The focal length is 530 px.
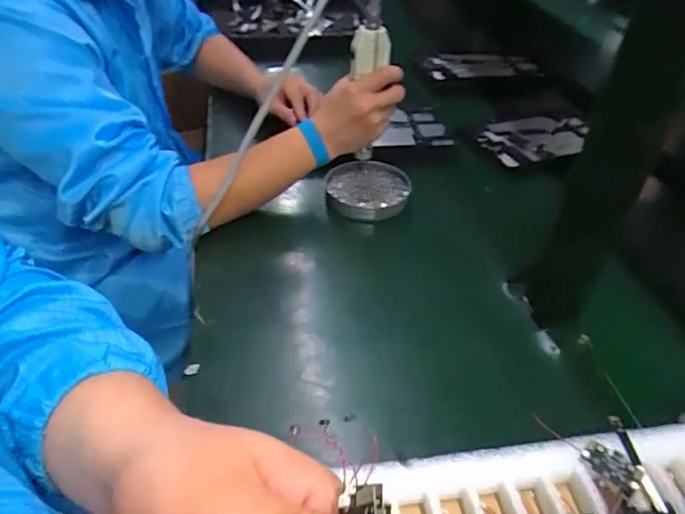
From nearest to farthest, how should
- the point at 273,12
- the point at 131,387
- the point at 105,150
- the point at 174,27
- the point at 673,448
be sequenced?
the point at 131,387
the point at 673,448
the point at 105,150
the point at 174,27
the point at 273,12

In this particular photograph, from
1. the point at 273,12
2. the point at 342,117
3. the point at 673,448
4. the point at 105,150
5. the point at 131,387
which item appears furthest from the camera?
the point at 273,12

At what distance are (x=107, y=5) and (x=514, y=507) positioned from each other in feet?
2.276

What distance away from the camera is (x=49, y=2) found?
1.789 ft

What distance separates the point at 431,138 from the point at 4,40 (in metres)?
0.557

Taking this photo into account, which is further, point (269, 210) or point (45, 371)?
point (269, 210)

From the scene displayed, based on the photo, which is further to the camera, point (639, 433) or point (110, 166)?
point (110, 166)

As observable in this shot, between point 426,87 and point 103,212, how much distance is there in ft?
2.436

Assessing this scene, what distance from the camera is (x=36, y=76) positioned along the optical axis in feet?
1.736

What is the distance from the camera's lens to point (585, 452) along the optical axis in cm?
34.4

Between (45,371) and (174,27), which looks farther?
(174,27)

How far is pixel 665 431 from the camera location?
361mm

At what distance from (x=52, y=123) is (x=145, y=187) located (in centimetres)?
11.0

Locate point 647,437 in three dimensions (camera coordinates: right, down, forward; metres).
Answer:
(0.207, 0.122, 0.357)

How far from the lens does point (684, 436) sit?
35.8 cm

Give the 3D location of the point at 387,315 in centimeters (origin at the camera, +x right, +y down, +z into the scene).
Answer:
(6.3, 8.3, 73.9)

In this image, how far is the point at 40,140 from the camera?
56.8cm

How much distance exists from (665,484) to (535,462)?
82 millimetres

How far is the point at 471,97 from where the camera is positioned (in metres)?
1.121

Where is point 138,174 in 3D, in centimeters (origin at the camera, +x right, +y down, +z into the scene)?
(-22.8, -9.2, 58.8)

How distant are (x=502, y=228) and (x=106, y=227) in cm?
47.4

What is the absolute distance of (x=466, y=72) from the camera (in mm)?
1138

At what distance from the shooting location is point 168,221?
60.0 cm
